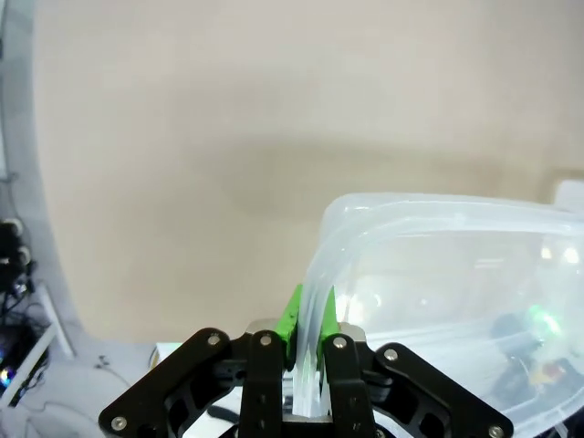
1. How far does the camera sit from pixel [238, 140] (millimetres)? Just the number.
326
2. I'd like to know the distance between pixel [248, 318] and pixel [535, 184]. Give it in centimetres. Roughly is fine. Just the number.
43
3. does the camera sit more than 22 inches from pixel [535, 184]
no
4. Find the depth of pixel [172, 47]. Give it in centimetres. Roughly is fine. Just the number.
29
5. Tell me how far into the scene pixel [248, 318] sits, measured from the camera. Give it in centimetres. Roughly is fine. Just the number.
41
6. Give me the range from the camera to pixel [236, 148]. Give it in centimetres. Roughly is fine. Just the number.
33
